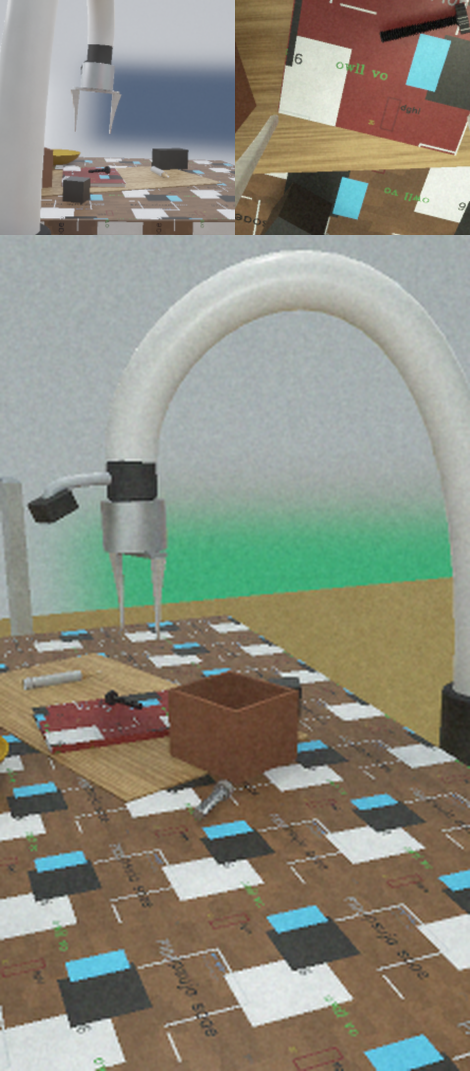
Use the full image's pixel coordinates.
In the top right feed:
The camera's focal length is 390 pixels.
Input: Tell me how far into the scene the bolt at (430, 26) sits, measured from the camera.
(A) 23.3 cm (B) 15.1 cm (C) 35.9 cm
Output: A
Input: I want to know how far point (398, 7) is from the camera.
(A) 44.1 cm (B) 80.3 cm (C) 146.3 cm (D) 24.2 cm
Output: D
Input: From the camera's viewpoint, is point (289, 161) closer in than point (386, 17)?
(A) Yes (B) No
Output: B
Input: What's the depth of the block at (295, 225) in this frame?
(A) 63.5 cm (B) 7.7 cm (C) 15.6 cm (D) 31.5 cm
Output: D
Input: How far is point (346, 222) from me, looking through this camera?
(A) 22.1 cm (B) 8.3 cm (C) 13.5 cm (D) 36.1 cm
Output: D
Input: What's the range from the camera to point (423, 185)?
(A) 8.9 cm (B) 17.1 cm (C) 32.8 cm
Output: C
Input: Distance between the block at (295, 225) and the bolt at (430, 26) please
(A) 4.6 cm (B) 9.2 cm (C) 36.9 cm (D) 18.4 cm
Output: D
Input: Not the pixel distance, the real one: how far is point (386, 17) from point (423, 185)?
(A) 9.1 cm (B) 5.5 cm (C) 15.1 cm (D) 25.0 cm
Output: C
